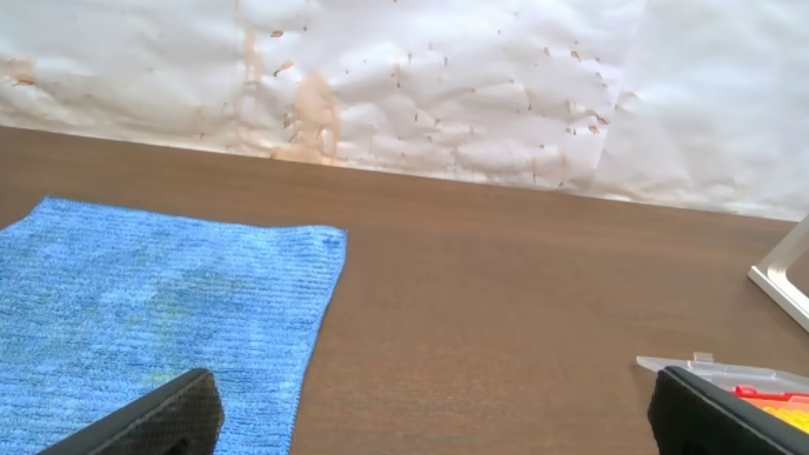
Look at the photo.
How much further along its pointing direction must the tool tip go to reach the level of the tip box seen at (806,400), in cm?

The tip box seen at (806,400) is 13.6 centimetres ahead.

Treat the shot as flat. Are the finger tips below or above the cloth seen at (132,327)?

In the shot, the finger tips are below the cloth seen at (132,327).

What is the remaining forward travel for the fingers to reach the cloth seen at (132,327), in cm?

Approximately 16.3 centimetres.

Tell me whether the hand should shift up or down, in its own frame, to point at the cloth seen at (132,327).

In the gripper's frame, the vertical direction toward the cloth seen at (132,327) is down.

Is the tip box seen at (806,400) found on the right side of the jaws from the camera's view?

yes

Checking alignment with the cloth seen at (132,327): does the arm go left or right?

Should be left.

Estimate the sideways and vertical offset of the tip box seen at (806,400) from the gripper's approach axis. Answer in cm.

The sideways and vertical offset from the gripper's axis to the tip box seen at (806,400) is 22.0 centimetres right and 13.5 centimetres down.

